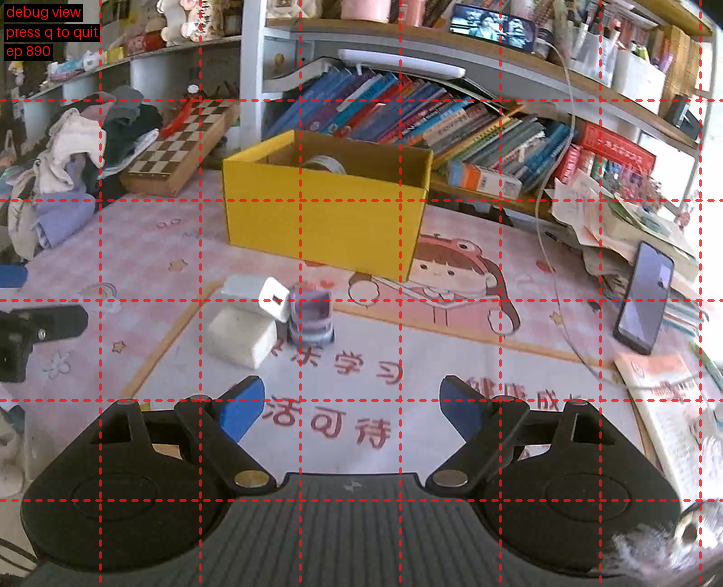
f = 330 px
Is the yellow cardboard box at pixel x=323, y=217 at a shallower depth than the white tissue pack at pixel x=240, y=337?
Nope
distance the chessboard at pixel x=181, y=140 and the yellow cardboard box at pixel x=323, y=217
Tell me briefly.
approx 420 millimeters
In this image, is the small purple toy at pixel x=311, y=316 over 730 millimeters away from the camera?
Nope
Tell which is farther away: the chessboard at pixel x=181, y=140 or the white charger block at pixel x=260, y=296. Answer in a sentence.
The chessboard is further away.
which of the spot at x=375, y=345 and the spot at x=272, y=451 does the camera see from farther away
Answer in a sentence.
I think the spot at x=375, y=345.
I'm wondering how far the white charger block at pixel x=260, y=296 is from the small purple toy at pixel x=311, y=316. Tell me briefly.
About 53 millimeters.
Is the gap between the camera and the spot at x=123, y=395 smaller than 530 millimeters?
Yep
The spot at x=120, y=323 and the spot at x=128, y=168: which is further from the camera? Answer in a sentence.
The spot at x=128, y=168 sits farther back.
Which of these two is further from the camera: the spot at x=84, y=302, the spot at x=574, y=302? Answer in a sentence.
The spot at x=574, y=302 is the farther one.
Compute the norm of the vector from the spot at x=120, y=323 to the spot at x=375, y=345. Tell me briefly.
Estimated: 266 millimeters.
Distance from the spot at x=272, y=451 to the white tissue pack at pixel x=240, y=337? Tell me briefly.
Around 98 millimeters.
